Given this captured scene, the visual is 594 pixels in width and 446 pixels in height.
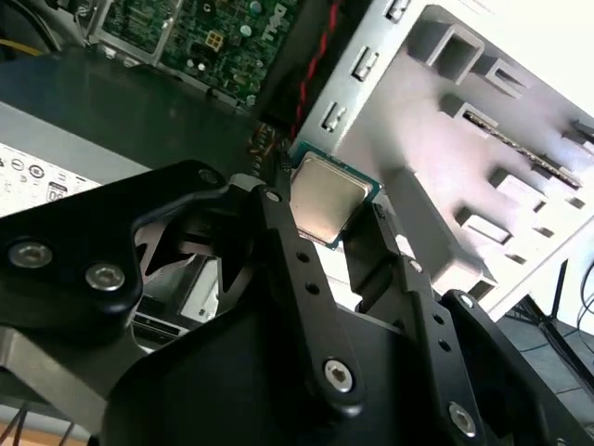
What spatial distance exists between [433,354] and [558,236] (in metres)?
0.393

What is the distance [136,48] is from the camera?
0.254 metres

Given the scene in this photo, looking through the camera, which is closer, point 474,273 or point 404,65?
point 474,273

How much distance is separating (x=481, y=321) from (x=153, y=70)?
10.99 inches

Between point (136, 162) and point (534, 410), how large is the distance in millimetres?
170

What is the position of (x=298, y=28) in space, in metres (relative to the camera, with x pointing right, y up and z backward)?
(0.001, 0.074, -0.139)

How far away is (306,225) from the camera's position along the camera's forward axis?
0.517 ft

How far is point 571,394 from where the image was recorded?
1.986 metres

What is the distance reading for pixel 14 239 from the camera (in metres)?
0.063

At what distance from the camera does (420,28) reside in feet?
0.897

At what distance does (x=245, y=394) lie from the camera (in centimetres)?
6.0

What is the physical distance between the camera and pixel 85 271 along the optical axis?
2.51 inches

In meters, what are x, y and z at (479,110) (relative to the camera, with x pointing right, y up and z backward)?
(0.154, 0.093, -0.307)

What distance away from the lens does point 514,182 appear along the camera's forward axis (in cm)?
33.0

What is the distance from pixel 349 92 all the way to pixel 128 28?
21.3cm

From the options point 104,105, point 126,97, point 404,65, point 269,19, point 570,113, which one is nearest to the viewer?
point 104,105

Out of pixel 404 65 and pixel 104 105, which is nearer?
pixel 104 105

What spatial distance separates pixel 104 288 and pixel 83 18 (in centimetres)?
28.1

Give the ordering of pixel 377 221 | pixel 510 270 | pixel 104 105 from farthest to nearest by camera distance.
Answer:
pixel 510 270 → pixel 104 105 → pixel 377 221

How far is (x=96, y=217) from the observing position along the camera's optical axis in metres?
0.076

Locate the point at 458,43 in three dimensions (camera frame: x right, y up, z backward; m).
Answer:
(0.117, 0.129, -0.264)

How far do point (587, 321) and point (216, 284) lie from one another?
1818 millimetres

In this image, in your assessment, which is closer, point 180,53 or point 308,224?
point 308,224
